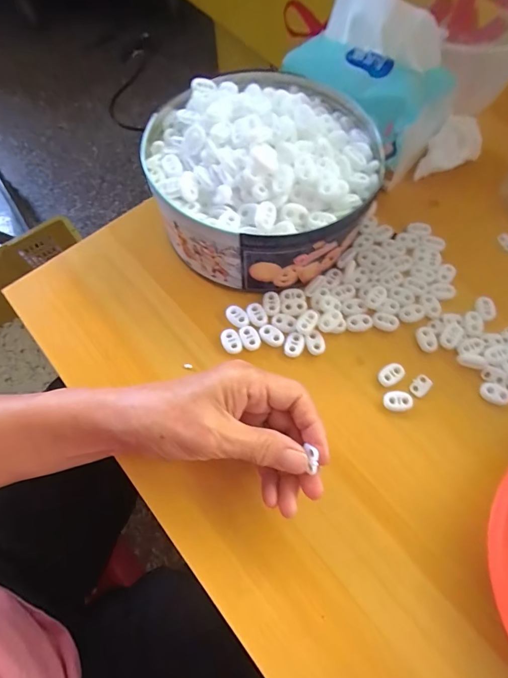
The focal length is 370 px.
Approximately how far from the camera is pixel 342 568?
257 millimetres

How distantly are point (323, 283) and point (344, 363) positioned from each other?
73mm

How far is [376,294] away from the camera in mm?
316

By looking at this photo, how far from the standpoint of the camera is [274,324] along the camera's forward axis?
31.7 cm

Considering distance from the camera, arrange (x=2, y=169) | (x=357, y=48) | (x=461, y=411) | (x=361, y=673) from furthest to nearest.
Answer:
(x=2, y=169), (x=357, y=48), (x=461, y=411), (x=361, y=673)

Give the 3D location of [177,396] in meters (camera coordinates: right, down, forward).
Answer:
(-0.048, 0.037, 0.233)

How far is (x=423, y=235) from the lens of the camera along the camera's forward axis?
34.7cm

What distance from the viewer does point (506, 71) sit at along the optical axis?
35.8 cm

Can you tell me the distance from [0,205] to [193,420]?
129.0 cm

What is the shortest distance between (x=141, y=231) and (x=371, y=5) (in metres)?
0.276

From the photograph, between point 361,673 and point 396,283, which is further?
point 396,283

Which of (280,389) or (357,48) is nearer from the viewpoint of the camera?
(280,389)

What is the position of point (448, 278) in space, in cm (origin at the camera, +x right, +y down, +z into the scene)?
(17.6, -5.4, 33.1)

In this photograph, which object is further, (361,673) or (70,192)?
(70,192)

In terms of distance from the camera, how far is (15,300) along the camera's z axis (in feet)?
1.104

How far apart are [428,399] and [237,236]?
198 millimetres

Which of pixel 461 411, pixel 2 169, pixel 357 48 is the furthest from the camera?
pixel 2 169

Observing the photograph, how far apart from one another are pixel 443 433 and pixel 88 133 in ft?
4.119

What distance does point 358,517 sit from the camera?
0.270m

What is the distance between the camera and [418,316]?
316 millimetres

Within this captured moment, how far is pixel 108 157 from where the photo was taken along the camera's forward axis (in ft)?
3.674

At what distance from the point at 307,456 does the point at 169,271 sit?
21.7 centimetres

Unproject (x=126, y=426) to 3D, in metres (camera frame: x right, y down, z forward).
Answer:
(-0.080, 0.054, 0.229)
